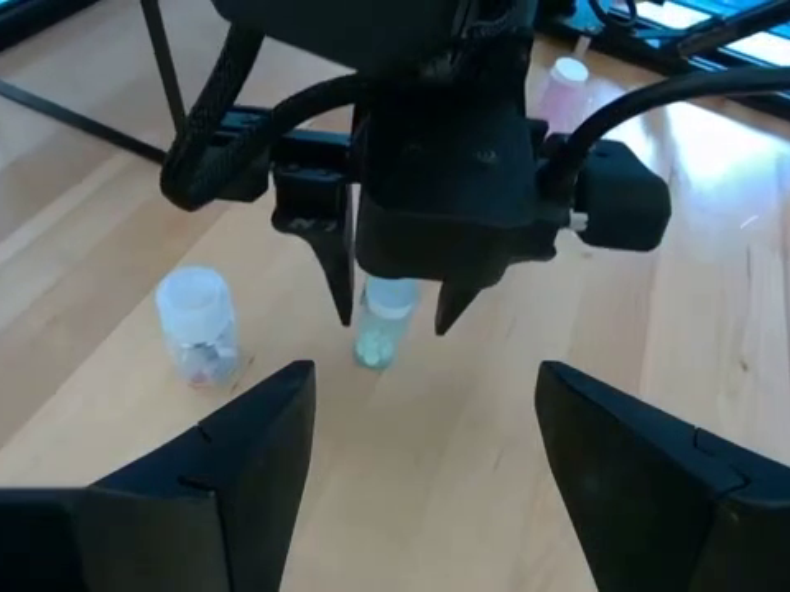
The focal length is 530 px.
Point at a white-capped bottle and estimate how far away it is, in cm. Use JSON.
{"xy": [198, 326], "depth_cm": 23.7}
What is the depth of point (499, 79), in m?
0.170
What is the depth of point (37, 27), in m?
0.437
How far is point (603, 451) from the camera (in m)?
0.078
